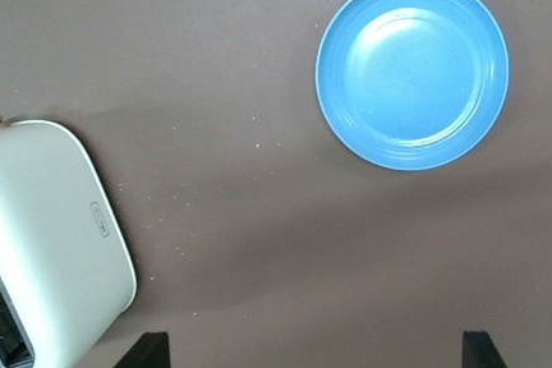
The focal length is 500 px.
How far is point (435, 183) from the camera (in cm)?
55.2
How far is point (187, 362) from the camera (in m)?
0.588
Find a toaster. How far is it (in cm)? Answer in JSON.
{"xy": [36, 274], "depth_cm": 39.9}
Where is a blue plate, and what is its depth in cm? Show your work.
Pixel: (412, 60)
Endpoints: (316, 72), (507, 72)
Span in the image = 507 - 316 = 191 px
Real span ≈ 19.7 cm
Distance from the camera = focal length · real span / span in the image = 500 · 19.7 / 191 = 51.6 cm
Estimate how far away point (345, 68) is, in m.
0.513
